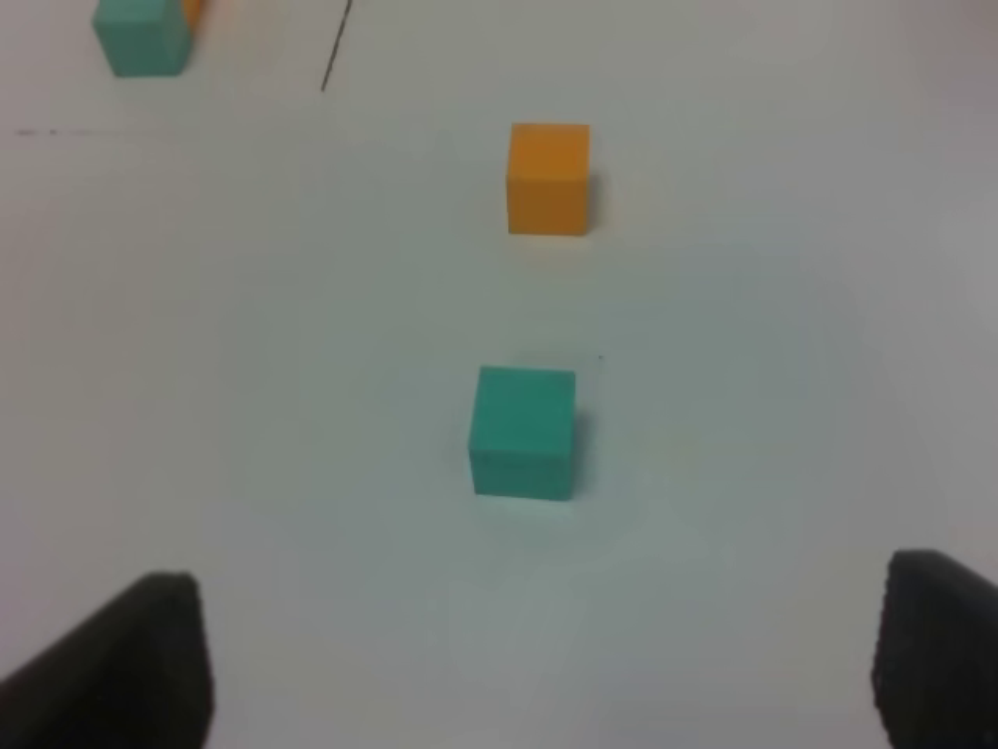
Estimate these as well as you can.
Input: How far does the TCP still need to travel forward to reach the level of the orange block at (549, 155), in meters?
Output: 0.370 m.
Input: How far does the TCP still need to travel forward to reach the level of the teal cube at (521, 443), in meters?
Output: 0.231 m.
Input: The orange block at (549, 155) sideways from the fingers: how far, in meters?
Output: Right by 0.023 m.
